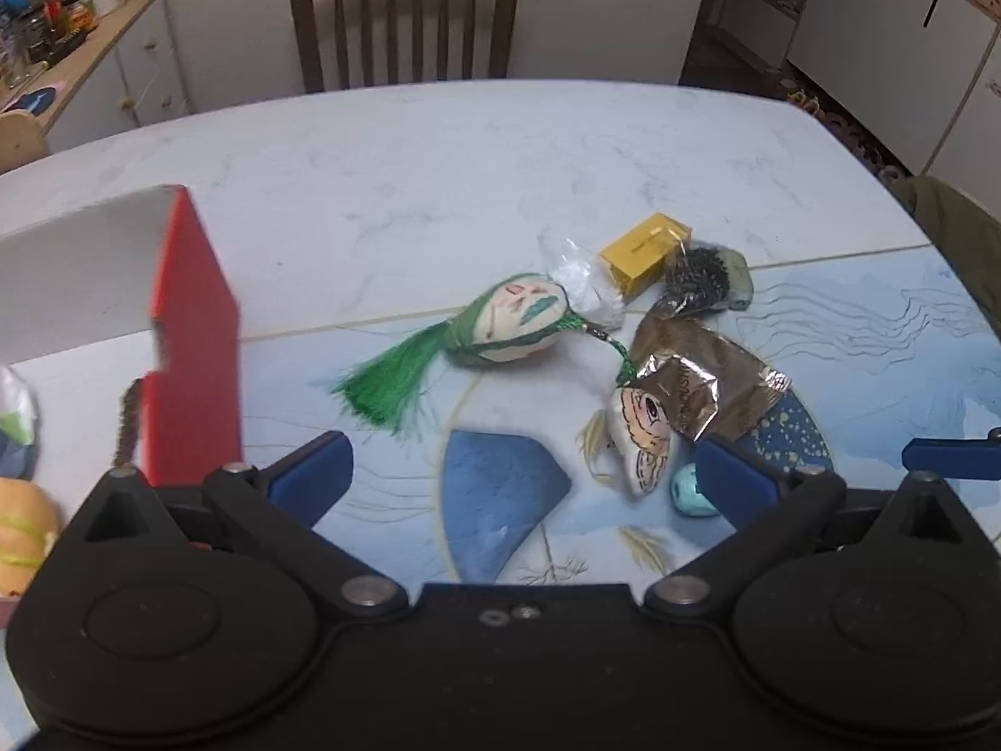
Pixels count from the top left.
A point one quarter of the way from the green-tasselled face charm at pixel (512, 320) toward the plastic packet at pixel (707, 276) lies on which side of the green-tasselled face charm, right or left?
right
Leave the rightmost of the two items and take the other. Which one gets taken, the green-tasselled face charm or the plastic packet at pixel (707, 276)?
the green-tasselled face charm
